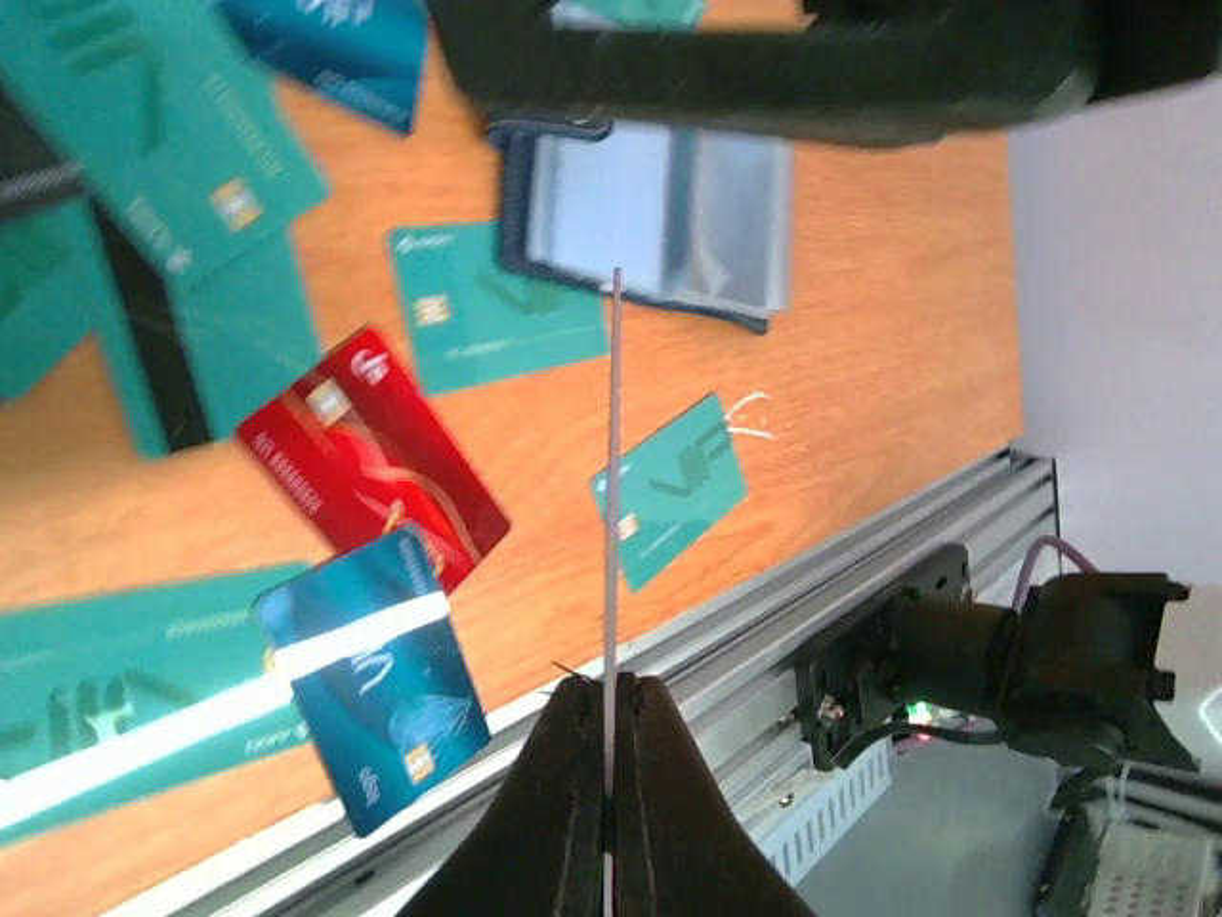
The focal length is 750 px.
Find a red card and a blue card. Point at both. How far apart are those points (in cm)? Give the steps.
Red card: at (354, 444), depth ≈ 22.6 cm
Blue card: at (392, 711), depth ≈ 23.5 cm
Offset across the image ≈ 8.5 cm
Depth offset = 23.5 - 22.6 = 0.9 cm
Total distance = √(offset across the image² + depth offset²) = √(8.5² + 0.9²) = 8.5 cm
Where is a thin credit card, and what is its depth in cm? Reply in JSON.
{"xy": [142, 94], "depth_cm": 18.4}
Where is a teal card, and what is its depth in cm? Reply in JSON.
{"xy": [680, 478], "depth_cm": 32.6}
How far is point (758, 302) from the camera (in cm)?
33.1
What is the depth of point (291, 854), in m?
0.216
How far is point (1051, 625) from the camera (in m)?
0.365
